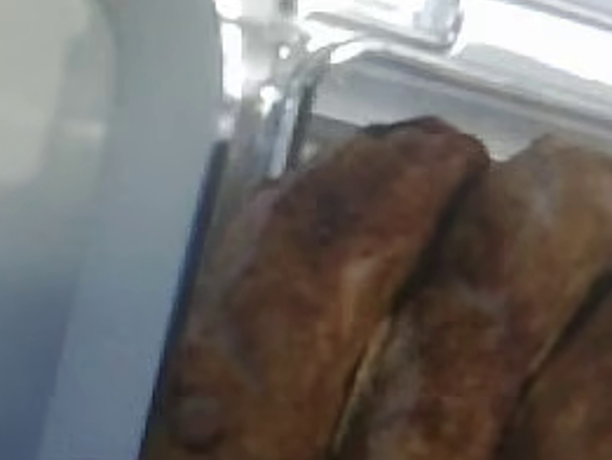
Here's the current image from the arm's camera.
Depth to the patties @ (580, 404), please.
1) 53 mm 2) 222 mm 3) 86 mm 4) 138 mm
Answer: 4)
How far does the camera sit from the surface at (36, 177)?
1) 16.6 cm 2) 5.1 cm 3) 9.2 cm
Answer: 1)
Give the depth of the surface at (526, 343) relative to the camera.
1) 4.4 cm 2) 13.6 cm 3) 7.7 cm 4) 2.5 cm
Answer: 2)
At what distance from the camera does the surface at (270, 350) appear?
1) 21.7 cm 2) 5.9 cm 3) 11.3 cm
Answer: 3)
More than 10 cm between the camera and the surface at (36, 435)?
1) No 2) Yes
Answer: 2)
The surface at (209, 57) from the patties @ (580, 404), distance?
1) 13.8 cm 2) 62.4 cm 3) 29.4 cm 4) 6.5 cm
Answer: 4)
